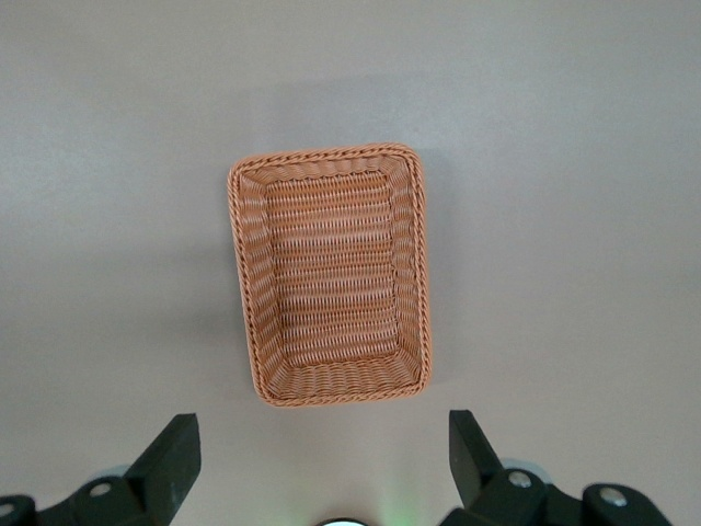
Prompt: What is the depth value of the basket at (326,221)? A rough figure will do.
Response: about 590 mm

Prompt: How far do you have to raise or lower the gripper, in its own frame, to point straight at the basket? A rough figure will do.
Response: 69 mm up

